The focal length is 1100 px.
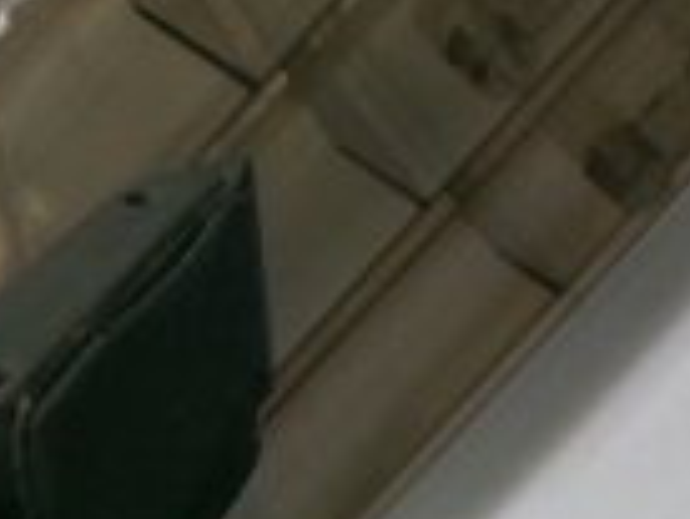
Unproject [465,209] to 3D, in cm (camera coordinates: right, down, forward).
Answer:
(1.8, -0.7, 15.9)

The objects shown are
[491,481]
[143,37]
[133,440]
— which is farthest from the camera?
[491,481]

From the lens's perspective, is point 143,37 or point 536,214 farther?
point 536,214

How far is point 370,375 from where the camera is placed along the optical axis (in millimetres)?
173

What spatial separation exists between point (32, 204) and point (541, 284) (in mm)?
79

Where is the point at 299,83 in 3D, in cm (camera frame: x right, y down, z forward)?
(-0.5, -2.2, 13.9)

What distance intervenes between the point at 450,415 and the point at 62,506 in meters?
0.124

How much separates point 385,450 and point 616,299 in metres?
0.046

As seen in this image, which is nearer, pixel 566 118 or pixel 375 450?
pixel 566 118

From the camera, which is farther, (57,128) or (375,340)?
(375,340)

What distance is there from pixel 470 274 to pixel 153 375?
92 mm

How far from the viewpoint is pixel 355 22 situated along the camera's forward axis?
13.6cm

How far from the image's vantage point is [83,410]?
2.89 inches

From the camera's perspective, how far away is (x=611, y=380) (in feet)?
0.567

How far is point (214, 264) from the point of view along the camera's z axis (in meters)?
0.093

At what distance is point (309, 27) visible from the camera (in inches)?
5.30

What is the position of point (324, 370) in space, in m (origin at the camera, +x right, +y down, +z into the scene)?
(-0.002, 0.016, 0.168)

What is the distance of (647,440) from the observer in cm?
16.4

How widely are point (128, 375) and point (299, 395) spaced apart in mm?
90

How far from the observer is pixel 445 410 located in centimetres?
18.9

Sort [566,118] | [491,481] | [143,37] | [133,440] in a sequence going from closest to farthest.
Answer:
[133,440], [143,37], [566,118], [491,481]

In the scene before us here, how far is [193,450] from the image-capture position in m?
0.090
